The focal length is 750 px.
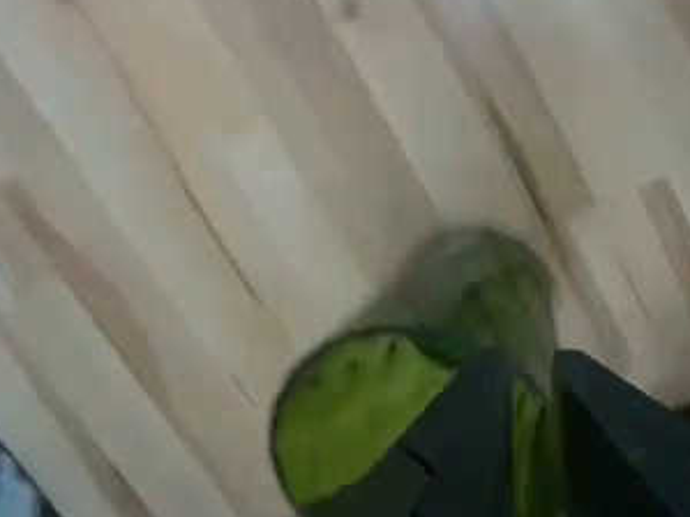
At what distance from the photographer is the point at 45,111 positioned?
346 millimetres

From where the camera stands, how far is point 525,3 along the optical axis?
26.4 centimetres

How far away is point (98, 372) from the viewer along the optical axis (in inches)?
15.47

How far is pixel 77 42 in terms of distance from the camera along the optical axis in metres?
0.329

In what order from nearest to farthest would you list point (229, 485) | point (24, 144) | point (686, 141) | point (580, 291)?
point (686, 141) → point (580, 291) → point (24, 144) → point (229, 485)

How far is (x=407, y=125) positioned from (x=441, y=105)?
0.016 m

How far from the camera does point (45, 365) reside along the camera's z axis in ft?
1.317

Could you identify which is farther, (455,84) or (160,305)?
(160,305)

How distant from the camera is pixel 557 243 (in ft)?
0.960

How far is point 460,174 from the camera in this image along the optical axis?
295mm

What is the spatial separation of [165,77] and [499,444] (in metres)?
0.279

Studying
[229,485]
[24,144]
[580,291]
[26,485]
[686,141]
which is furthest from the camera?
[26,485]

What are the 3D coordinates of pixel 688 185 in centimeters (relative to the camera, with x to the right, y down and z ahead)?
(13.0, -2.8, 26.7)

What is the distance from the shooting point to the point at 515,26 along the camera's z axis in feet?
0.880

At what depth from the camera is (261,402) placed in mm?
369

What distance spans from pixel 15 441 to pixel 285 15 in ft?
0.901

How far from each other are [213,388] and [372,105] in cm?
16.2

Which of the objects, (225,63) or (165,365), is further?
(165,365)

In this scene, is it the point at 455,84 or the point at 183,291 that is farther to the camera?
the point at 183,291

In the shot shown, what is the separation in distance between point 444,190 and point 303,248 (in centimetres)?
6.8

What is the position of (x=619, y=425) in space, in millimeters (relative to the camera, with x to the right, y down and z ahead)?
(29, 18, 77)

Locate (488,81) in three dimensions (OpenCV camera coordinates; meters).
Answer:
(0.054, -0.067, 0.279)

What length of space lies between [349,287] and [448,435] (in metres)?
0.256
